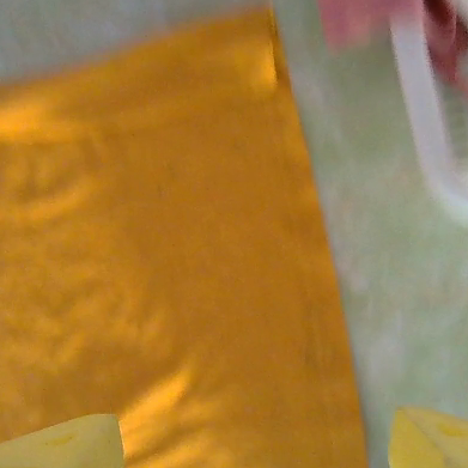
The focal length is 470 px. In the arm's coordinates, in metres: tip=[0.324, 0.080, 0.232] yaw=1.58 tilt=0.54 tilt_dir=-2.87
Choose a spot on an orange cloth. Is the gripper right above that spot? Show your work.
Orange cloth: at (93, 239)
Where the gripper would land: (307, 332)
Error right in the image ≈ -0.148 m
Error up in the image ≈ 0.067 m
Image right, in the arm's axes = (cos(yaw), sin(yaw)) = (cos(1.58), sin(1.58)) = (-0.009, 1.000)
Image up, in the arm's axes = (-sin(yaw), cos(yaw)) = (-1.000, -0.009)
Move = error right × image right + error up × image up = -0.148 × (-0.009, 1.000) + 0.067 × (-1.000, -0.009) = (-0.066, -0.149) m
Target = tip + move = (0.324, 0.080) + (-0.066, -0.149) = (0.258, -0.069) m
Length of the move = √((-0.066)² + (-0.149)²) = 0.163 m
Lined up (within 0.02 m)? 0.163 ≥ 0.02, so no
